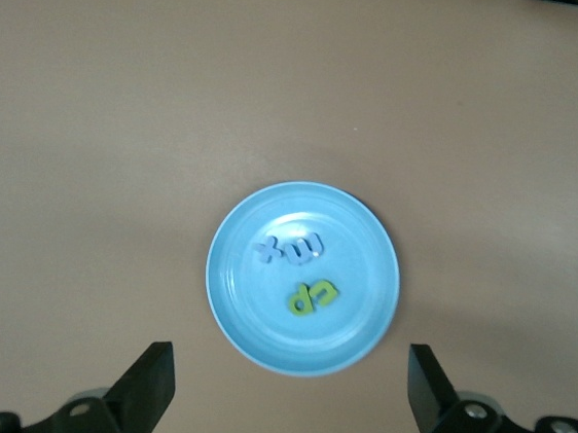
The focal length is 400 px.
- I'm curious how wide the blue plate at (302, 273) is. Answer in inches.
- 7.8 inches
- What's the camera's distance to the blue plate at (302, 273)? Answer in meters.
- 0.425 meters
